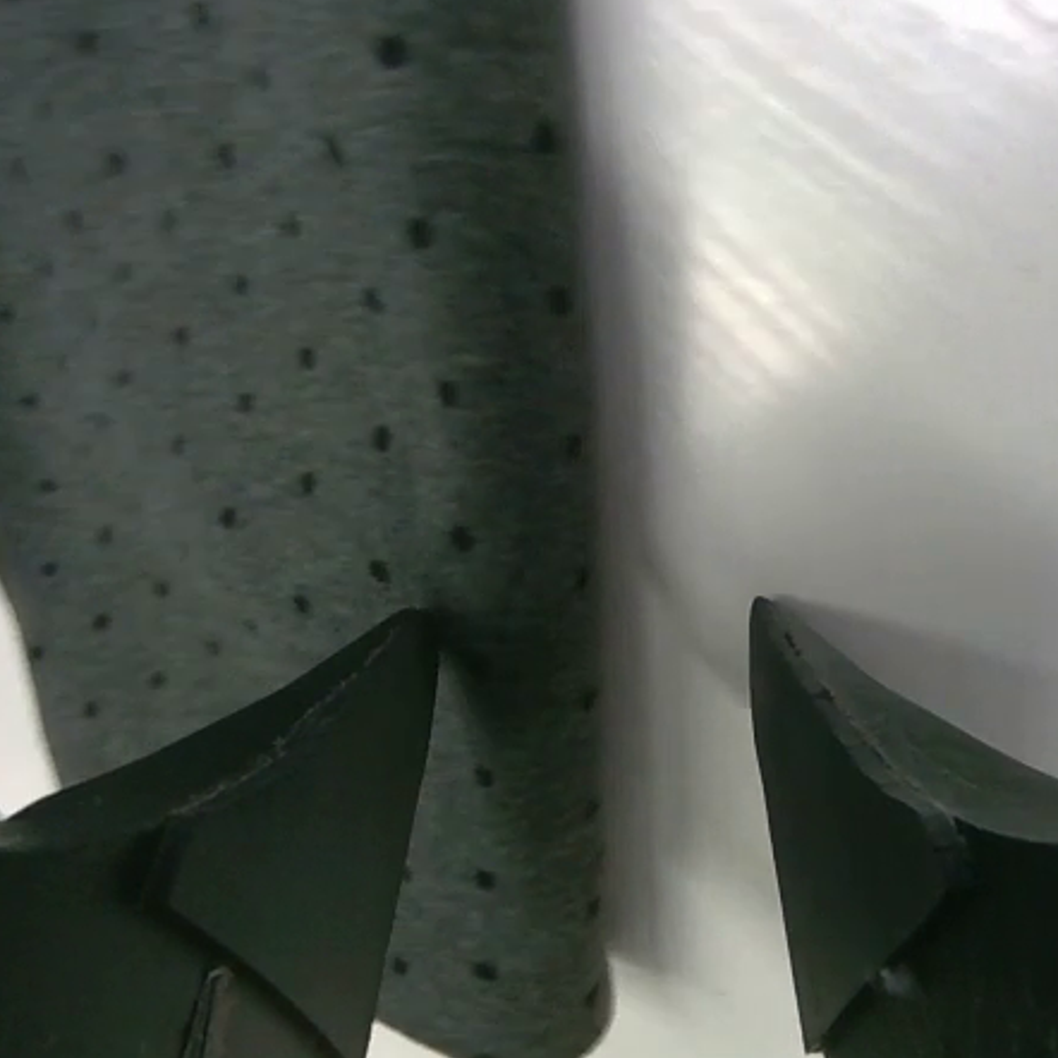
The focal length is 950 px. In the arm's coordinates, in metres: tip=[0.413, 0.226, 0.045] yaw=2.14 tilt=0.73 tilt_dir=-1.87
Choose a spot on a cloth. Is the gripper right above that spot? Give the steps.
Cloth: pixel (211, 283)
Going straight down, the gripper lands at: (636, 593)
Gap right in the image ≈ -0.072 m
Gap up in the image ≈ 0.051 m
Image right, in the arm's axes = (cos(yaw), sin(yaw)) = (cos(2.14), sin(2.14)) = (-0.539, 0.842)
Image up, in the arm's axes = (-sin(yaw), cos(yaw)) = (-0.842, -0.539)
Move = gap right × image right + gap up × image up = -0.072 × (-0.539, 0.842) + 0.051 × (-0.842, -0.539) = (-0.004, -0.088) m
Target = tip + move = (0.413, 0.226) + (-0.004, -0.088) = (0.409, 0.138) m
Distance to move = √((-0.004)² + (-0.088)²) = 0.088 m
Lined up (within 0.02 m)? 0.088 ≥ 0.02, so no
